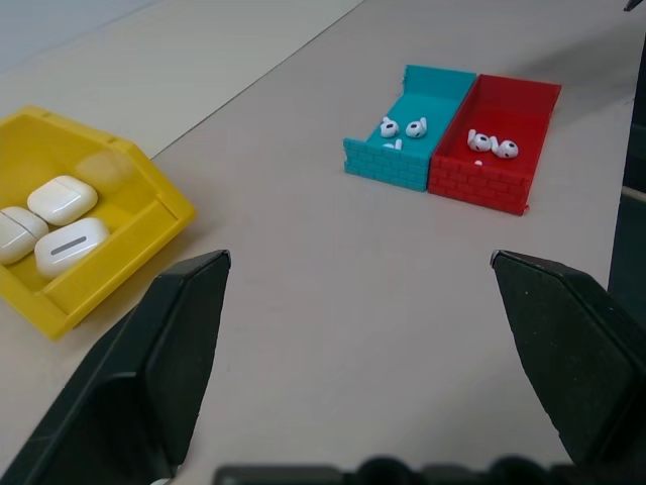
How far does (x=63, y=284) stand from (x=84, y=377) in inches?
7.83

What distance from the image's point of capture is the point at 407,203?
11.85 inches

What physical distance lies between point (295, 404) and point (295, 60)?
0.43 m

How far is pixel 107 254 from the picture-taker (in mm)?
241

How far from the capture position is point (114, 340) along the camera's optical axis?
0.212 ft

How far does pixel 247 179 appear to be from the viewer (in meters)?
0.34

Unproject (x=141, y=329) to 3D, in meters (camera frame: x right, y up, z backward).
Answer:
(-0.029, -0.014, -0.065)

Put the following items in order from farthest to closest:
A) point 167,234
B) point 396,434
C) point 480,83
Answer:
point 480,83
point 167,234
point 396,434

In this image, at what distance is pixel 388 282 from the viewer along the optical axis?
0.25 m

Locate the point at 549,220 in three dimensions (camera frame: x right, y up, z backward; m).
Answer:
(0.157, 0.017, -0.274)

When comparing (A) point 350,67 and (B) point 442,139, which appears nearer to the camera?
(B) point 442,139

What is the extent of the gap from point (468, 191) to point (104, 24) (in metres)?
0.68

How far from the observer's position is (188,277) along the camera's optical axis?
0.253ft

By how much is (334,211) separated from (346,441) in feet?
0.54

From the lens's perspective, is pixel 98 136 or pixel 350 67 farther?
pixel 350 67

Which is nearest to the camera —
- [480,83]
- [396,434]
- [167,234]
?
[396,434]

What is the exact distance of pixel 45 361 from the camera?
237mm

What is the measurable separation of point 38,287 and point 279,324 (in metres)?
0.18

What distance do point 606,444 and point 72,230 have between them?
31.2 centimetres

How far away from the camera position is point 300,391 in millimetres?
208

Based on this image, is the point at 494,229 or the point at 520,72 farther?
the point at 520,72

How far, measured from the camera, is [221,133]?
1.293 feet

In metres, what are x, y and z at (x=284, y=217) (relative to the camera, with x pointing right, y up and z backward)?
(-0.029, 0.021, -0.303)
